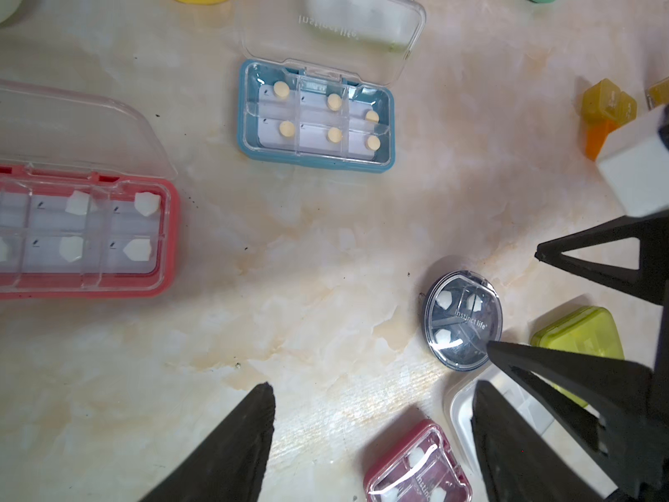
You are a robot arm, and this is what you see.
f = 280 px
Operator: If the maroon square pillbox at x=418, y=469 were stacked directly on top of the pink pillbox at x=169, y=243, which way would the maroon square pillbox at x=418, y=469 have to shift sideways in the image: right or left?
Robot: left
Operator: If the camera were pointing due north, would the pink pillbox at x=169, y=243 be west or east of the maroon square pillbox at x=418, y=469?
Robot: west
Operator: In a top-to-bottom list of what's in the photo, would the pink pillbox at x=169, y=243 be placed after the maroon square pillbox at x=418, y=469?
Robot: no
